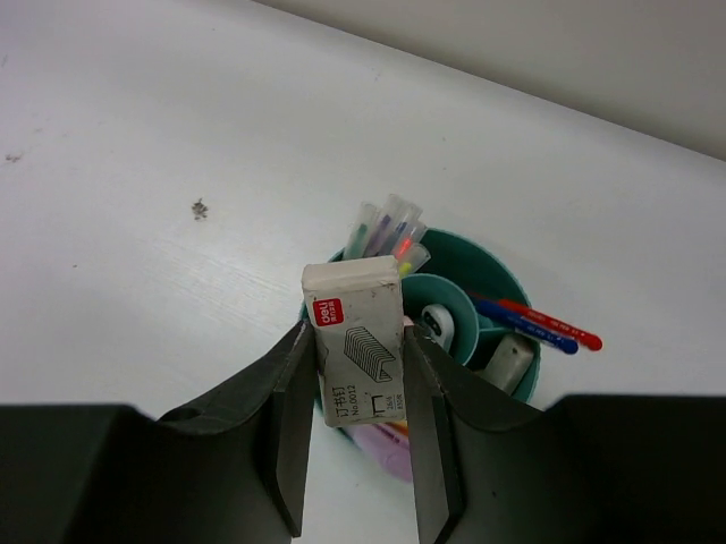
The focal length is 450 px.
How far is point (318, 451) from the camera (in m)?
0.333
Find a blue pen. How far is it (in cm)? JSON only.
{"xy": [531, 328], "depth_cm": 25.3}
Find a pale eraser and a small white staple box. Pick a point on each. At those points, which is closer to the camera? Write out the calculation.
Pale eraser: pixel (507, 360), depth ≈ 27.5 cm
Small white staple box: pixel (354, 351), depth ≈ 14.1 cm
Comparison: 14.1 < 27.5
Closer: small white staple box
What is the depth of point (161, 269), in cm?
38.6
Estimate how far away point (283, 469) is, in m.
0.091
